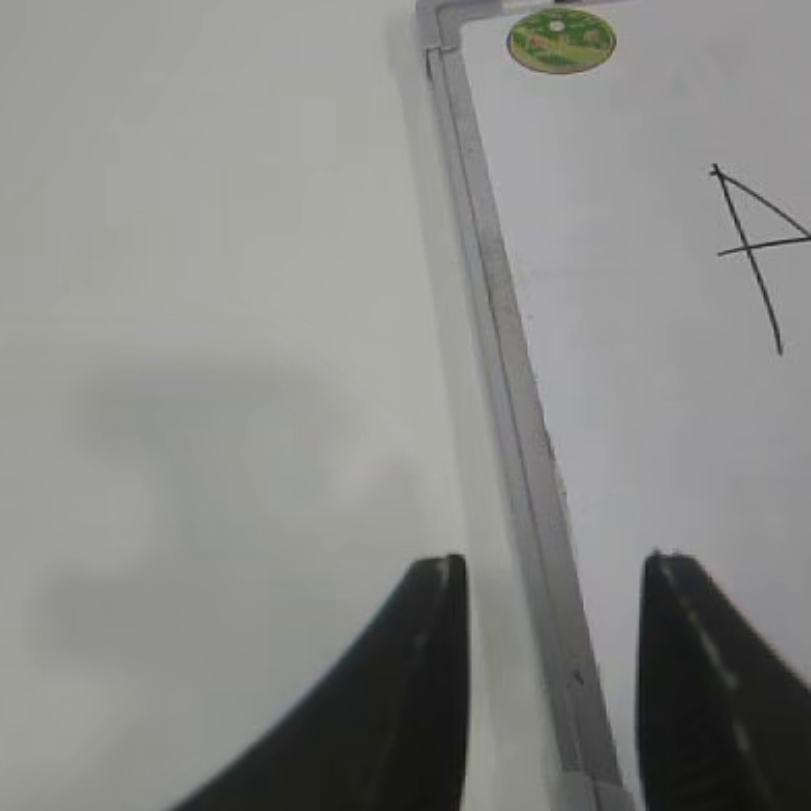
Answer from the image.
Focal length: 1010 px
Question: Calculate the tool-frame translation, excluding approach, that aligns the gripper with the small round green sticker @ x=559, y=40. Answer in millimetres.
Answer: right 7 millimetres / up 42 millimetres

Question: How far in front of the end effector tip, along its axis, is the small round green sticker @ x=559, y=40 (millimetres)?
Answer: 443 millimetres

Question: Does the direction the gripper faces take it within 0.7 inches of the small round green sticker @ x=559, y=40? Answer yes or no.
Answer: no

